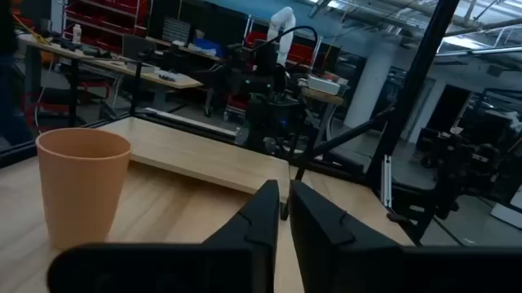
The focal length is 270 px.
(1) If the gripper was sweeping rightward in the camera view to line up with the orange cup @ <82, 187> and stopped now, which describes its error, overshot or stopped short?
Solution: Overshot.
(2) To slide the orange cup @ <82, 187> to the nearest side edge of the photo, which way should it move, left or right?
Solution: Left.
